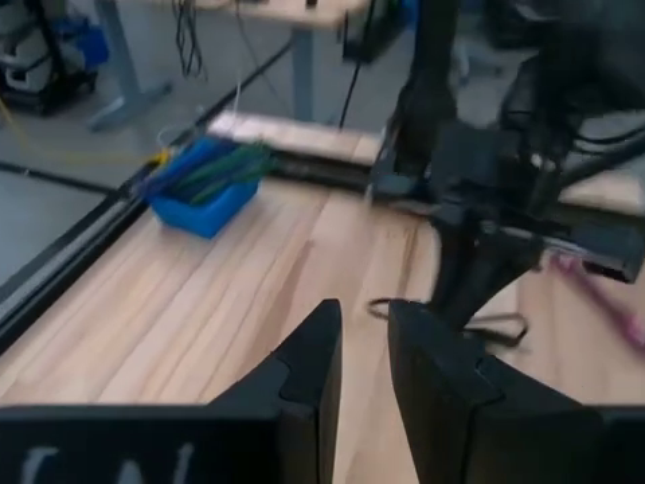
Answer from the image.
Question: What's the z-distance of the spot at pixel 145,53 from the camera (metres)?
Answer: Roughly 3.41 m.

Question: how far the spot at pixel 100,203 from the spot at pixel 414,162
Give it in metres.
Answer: Roughly 1.85 m.

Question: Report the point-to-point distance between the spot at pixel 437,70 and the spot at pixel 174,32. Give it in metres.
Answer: Roughly 3.82 m.

